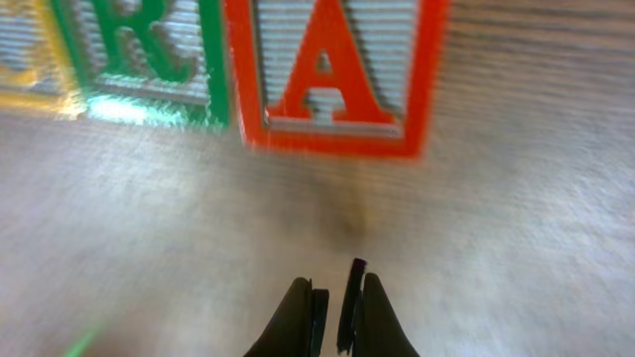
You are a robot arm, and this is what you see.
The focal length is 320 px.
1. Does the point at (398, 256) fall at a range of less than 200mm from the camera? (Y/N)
Y
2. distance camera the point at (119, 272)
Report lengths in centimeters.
Its depth is about 14.0cm.
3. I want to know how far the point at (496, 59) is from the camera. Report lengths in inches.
It's about 2.6in away.
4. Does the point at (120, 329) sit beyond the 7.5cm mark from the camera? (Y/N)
Y
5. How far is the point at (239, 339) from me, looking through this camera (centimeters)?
Estimated at 14.7cm.
